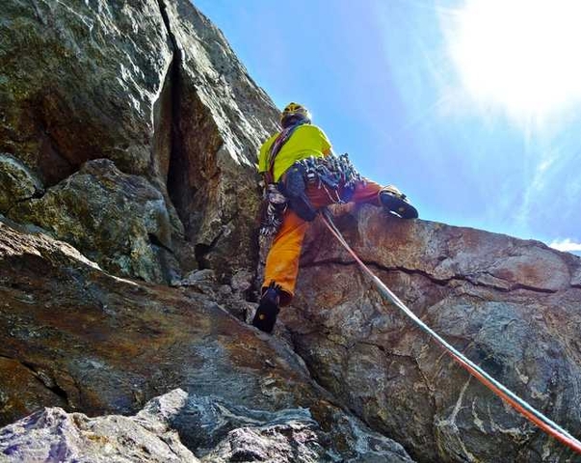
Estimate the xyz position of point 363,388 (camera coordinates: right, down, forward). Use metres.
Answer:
(0.70, 1.50, 4.51)

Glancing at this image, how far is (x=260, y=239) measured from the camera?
6512mm

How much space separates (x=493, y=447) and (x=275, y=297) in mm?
2351

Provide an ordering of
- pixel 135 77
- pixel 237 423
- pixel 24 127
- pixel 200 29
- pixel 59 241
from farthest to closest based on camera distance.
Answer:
pixel 200 29 > pixel 135 77 > pixel 24 127 > pixel 59 241 > pixel 237 423

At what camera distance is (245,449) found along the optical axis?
243cm

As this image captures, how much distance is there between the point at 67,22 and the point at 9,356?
453 centimetres

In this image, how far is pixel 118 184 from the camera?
5.57 metres

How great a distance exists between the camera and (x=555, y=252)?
505 centimetres

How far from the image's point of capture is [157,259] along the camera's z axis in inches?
215

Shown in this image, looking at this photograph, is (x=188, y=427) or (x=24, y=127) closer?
(x=188, y=427)

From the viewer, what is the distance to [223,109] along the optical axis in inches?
311

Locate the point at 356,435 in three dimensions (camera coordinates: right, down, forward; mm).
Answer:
(465, 1445, 3344)

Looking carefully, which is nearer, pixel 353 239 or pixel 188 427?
pixel 188 427

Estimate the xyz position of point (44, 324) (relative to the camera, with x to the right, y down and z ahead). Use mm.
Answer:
(-1805, 683, 3465)

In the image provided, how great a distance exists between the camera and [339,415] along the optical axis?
355 cm

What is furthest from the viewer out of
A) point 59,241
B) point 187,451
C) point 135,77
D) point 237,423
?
point 135,77

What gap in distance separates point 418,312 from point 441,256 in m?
0.74

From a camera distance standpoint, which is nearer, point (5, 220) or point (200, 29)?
point (5, 220)

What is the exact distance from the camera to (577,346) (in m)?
4.29

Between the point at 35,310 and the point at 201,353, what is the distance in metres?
1.31

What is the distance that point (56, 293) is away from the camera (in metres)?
3.87

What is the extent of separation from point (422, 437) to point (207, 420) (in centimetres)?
214

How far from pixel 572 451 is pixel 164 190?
5.40 metres
